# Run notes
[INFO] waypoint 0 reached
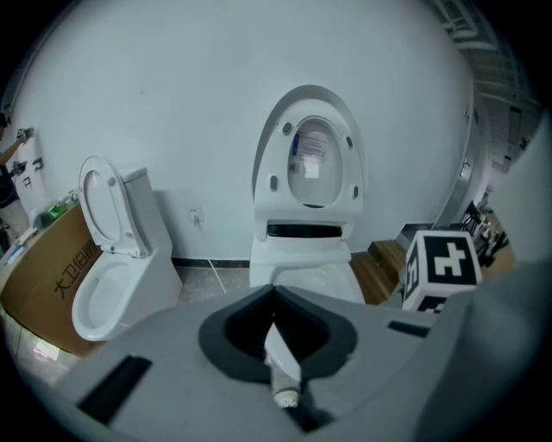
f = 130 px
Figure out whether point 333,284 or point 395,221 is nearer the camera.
Point 333,284.

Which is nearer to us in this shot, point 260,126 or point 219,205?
Point 260,126.

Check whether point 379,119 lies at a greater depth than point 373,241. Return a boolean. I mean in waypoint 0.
False

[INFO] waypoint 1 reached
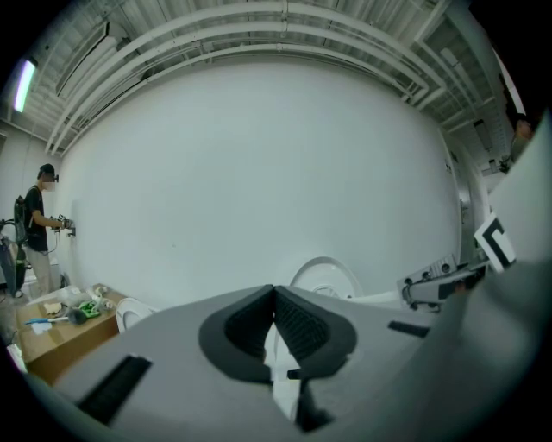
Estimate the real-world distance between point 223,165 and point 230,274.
53.0 cm.

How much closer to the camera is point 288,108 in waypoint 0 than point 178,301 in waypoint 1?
18.8 cm.

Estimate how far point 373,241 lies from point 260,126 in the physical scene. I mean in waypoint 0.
117.6 cm.

